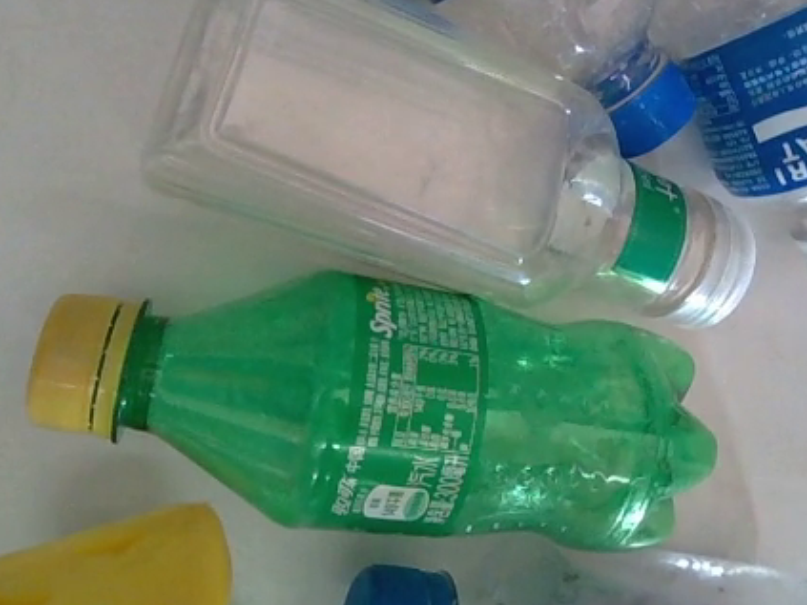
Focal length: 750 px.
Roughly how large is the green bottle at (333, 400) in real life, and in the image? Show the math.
True size: about 15.9 cm
Endpoints: (30, 377), (705, 429)
Apparent size = sqrt((705 - 30)^2 + (429 - 377)^2) = 677 px
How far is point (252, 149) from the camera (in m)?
0.146
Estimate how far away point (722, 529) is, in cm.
26.3
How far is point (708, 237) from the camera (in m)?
0.210
